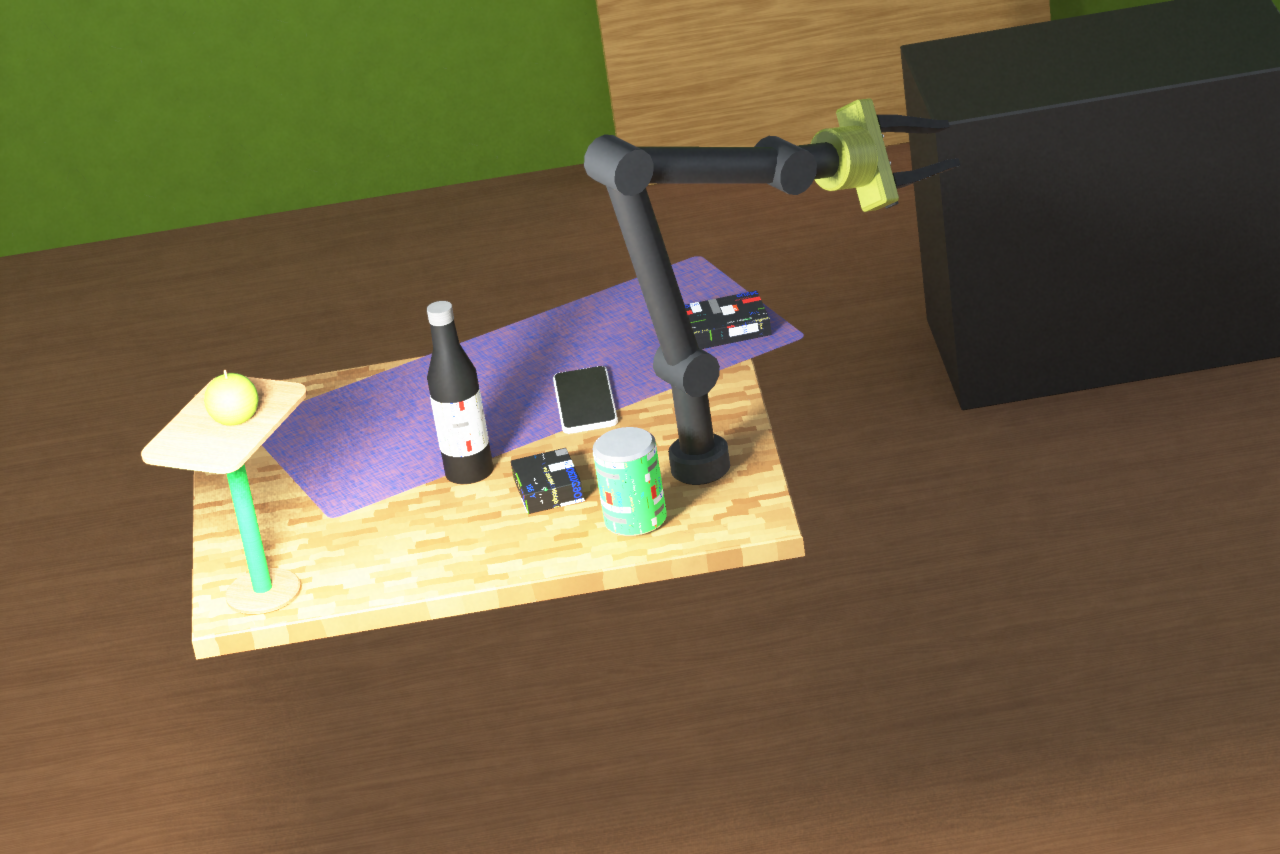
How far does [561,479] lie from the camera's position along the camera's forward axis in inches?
157.78

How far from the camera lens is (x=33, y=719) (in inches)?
213.22

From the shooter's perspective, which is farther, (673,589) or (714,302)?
(673,589)

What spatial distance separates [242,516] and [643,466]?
1.526ft

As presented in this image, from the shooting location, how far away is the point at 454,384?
13.150 feet

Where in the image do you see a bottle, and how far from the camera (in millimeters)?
[456,402], 4020 millimeters

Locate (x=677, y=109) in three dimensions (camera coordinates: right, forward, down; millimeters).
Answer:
(74, 6664, -630)

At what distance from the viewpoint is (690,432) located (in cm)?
398.6

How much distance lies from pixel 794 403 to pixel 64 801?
1514 millimetres

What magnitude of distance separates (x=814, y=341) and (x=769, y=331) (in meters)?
1.85

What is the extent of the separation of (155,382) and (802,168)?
8.736 feet

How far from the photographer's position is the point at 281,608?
153.47 inches

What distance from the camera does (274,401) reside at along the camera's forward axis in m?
3.83

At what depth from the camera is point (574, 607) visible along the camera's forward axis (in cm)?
548.9

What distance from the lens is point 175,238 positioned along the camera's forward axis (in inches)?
268.52

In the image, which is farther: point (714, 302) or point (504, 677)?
point (504, 677)

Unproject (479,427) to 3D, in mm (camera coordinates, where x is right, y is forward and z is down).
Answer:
(-194, 4052, 1)

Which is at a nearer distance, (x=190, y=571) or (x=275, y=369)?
(x=190, y=571)
